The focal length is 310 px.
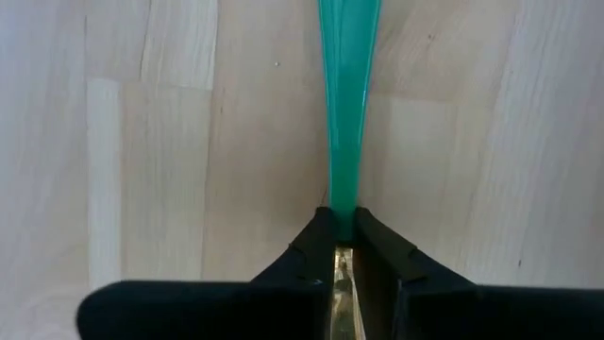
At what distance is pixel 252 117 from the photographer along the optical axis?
0.297 ft

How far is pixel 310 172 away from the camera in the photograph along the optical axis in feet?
0.30

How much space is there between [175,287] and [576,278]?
118 mm

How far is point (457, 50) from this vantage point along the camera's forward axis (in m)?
0.08

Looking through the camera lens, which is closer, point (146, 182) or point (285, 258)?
point (285, 258)

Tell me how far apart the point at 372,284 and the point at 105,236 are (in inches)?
3.49

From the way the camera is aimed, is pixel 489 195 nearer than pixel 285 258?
No

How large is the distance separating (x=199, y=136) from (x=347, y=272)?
6.1cm

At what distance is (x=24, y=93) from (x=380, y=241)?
115 millimetres

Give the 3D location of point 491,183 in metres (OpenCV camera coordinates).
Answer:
(0.055, 0.003, 0.090)

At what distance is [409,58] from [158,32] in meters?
0.07

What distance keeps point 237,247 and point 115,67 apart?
66 mm

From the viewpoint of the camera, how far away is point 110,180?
0.321 feet

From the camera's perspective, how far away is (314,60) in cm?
8.6

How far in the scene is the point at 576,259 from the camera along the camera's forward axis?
0.306 feet

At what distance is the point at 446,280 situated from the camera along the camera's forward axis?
59 millimetres

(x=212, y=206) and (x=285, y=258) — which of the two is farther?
(x=212, y=206)

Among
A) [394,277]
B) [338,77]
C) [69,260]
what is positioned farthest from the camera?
[69,260]

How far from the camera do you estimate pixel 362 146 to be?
0.09 m

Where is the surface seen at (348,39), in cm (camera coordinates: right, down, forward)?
(1.2, -3.5, 8.0)

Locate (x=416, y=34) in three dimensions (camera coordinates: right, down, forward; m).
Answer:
(0.030, -0.038, 0.083)

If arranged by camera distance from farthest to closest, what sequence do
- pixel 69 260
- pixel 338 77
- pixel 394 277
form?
pixel 69 260 > pixel 338 77 > pixel 394 277

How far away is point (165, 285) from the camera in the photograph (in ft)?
0.12
